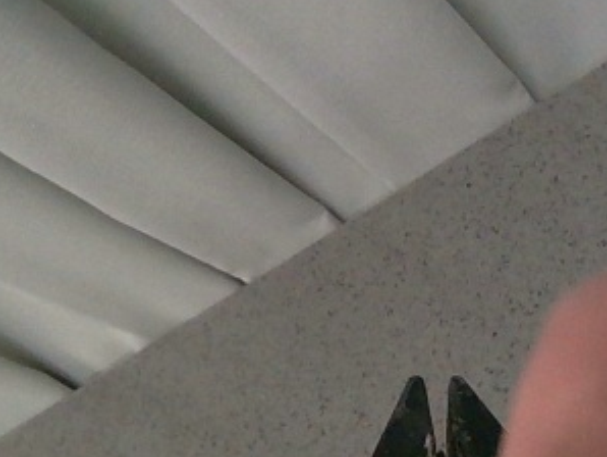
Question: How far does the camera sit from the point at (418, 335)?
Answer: 0.421 metres

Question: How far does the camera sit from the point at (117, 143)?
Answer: 0.423 metres

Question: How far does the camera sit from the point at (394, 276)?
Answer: 0.453 metres

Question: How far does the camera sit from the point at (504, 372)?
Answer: 0.376 metres

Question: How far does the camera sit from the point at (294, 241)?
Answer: 0.510 metres

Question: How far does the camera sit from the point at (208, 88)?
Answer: 0.438 metres

